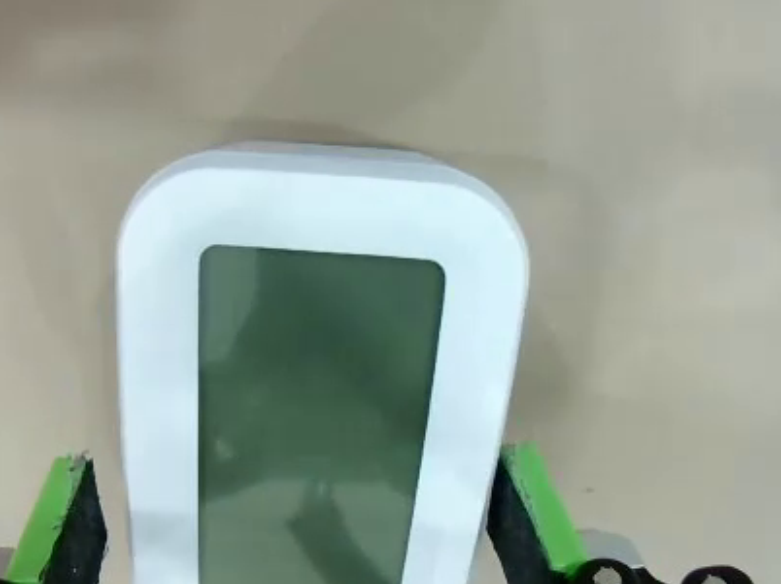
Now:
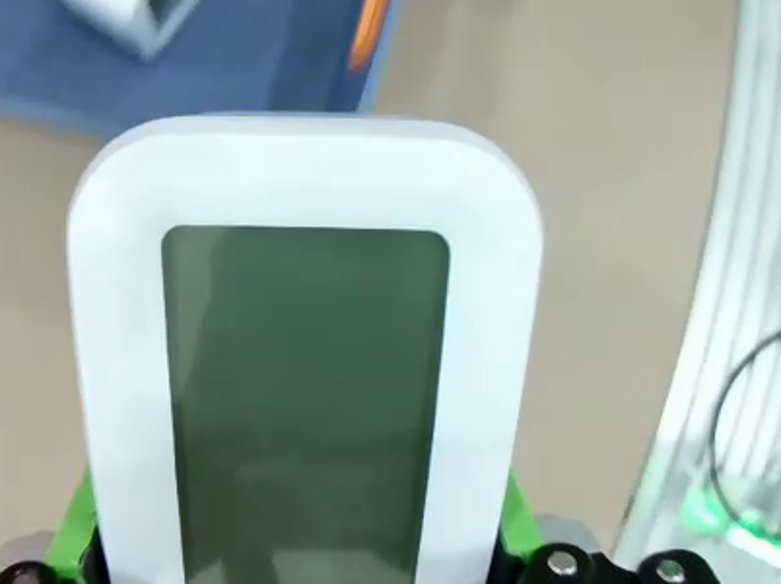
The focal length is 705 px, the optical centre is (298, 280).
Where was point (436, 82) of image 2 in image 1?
out of view
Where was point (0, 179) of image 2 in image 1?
out of view
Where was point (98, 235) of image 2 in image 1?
moved
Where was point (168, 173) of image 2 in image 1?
moved
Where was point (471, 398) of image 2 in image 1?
moved
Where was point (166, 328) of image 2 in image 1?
moved
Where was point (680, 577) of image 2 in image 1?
on the gripper
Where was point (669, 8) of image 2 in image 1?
out of view
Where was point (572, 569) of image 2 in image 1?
on the gripper
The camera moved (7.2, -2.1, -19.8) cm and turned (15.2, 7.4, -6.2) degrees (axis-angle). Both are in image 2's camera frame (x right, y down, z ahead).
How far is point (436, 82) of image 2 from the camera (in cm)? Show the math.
Match in image 1: out of view, so can't triangulate
Depth ~ 35.8 cm
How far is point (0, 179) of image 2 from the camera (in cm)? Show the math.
Match in image 1: out of view, so can't triangulate
Depth ~ 34.5 cm
